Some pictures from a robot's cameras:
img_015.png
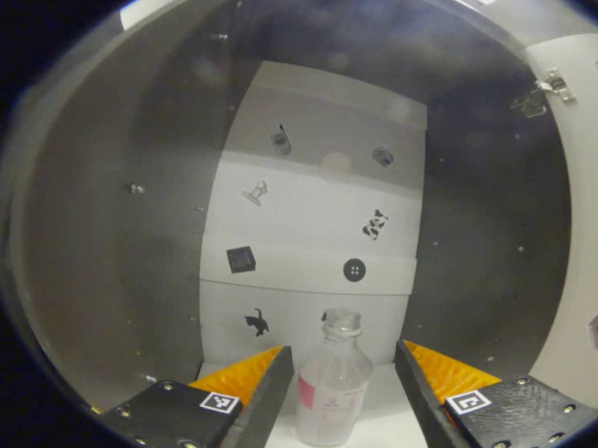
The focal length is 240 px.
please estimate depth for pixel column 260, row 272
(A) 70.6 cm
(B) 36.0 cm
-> B
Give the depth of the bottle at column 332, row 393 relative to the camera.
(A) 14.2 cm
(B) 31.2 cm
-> A
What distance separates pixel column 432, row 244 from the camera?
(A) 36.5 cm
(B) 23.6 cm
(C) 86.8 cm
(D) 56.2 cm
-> A
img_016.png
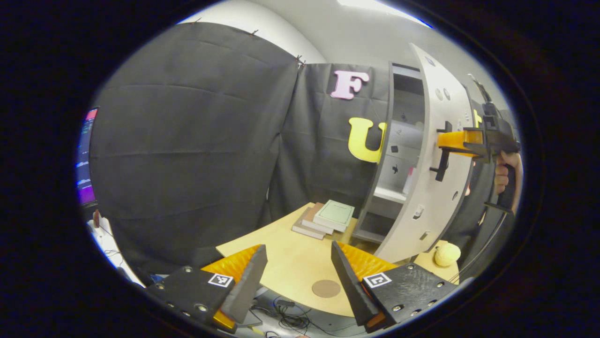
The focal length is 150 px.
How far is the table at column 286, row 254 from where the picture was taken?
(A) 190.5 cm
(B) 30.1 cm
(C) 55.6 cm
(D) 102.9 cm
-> C
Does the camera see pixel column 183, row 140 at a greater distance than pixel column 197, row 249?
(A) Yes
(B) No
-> B
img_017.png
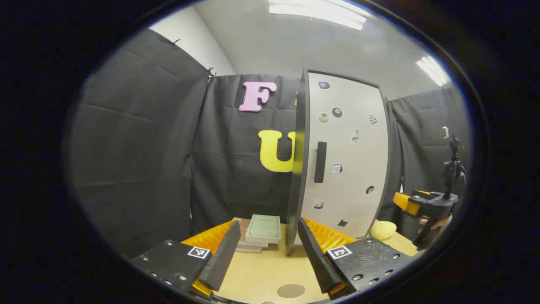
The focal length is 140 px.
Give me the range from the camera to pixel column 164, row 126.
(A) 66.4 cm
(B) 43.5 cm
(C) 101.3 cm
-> A
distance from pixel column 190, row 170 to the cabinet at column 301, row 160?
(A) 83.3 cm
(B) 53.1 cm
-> A
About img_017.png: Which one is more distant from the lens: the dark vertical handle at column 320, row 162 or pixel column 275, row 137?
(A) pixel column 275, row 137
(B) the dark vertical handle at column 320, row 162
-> A
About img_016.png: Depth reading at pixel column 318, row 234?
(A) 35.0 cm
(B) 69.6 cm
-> B
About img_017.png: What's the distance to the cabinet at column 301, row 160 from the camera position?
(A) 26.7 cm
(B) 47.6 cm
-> B
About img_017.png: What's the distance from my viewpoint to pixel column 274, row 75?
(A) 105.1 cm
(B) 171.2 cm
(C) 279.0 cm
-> A
